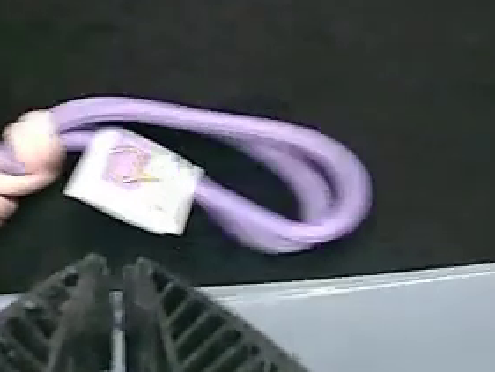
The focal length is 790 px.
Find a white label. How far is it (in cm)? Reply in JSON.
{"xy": [134, 180], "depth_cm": 22.7}
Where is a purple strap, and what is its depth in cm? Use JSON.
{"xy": [326, 177], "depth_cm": 24.0}
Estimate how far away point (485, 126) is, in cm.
24.6
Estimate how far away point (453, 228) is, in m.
0.24
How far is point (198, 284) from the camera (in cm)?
23.3
